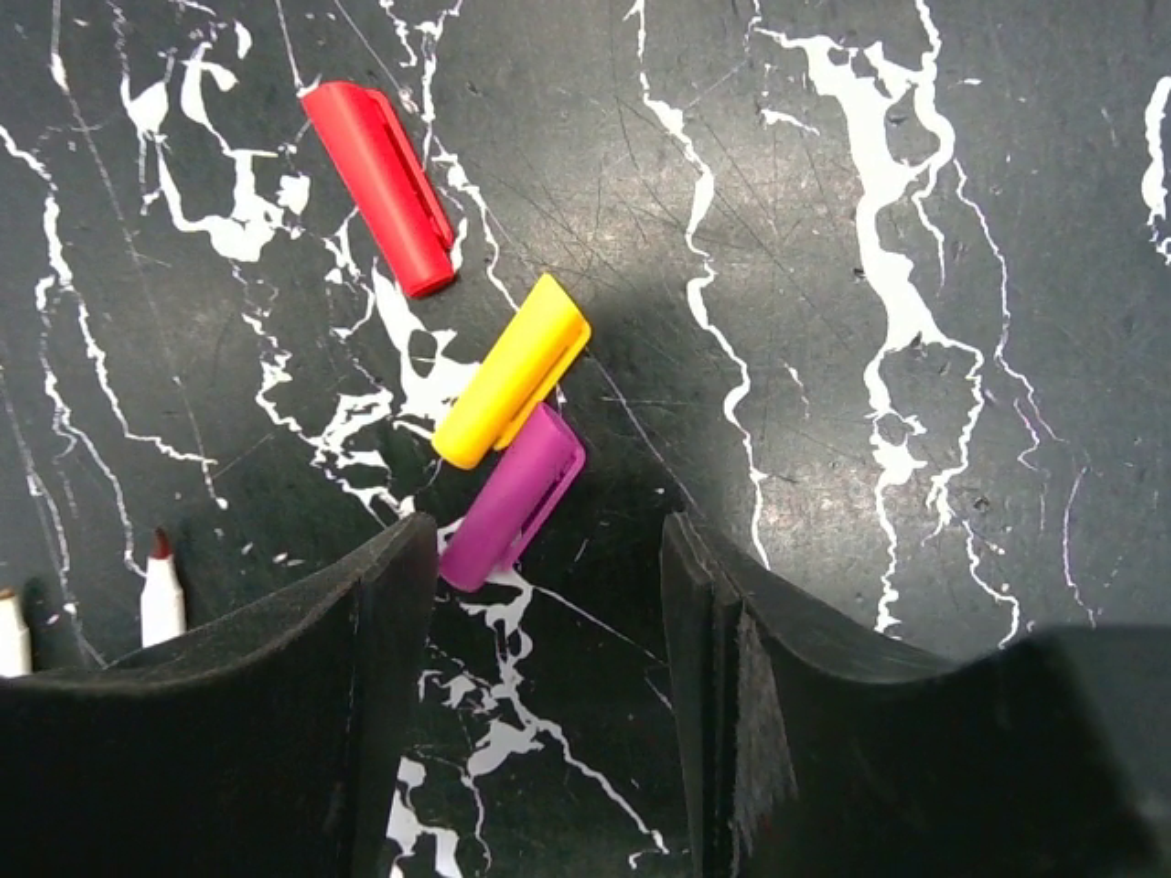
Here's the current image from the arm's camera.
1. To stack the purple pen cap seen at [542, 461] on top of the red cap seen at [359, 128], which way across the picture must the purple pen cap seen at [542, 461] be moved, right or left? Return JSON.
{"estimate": "left"}
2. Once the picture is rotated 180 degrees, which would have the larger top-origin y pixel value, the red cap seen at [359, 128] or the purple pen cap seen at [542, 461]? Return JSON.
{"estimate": "the red cap"}
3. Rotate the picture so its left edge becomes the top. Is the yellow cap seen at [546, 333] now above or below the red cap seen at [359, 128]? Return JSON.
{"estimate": "below"}
